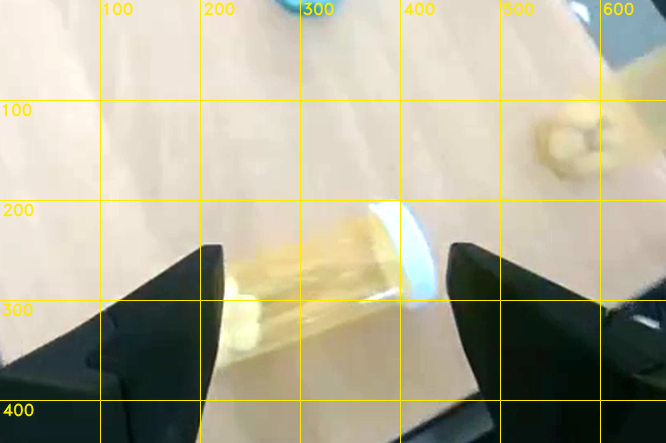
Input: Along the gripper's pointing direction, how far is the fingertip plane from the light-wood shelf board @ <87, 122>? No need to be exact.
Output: About 5 cm along the axis.
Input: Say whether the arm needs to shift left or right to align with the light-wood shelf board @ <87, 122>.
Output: Left, that's it.
